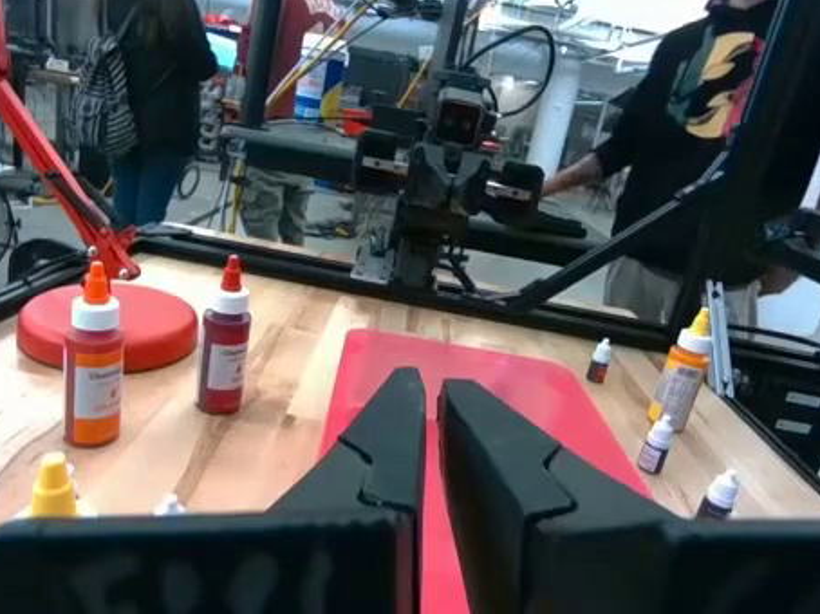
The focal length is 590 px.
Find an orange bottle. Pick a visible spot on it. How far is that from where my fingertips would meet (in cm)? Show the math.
Where the fingertips would meet: at (438, 397), depth ≈ 11.0 cm
Orange bottle: at (93, 353), depth ≈ 36.2 cm
Forward = object depth − fingertip depth = 36.2 − 11.0 = 25.2 cm
Right of the fingertips ≈ -19.1 cm
Down from the fingertips ≈ 1.7 cm
Total distance = √(forward² + right² + down²) = √(25.2² + (-19.1)² + 1.7²) = 31.7 cm
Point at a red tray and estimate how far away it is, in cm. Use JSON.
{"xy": [533, 385], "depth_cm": 50.6}
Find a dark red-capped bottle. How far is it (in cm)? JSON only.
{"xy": [228, 315], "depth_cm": 42.2}
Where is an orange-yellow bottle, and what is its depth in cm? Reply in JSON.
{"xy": [687, 367], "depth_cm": 50.8}
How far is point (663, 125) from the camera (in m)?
1.177
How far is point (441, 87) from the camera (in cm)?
60.5
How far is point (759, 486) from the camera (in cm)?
49.0
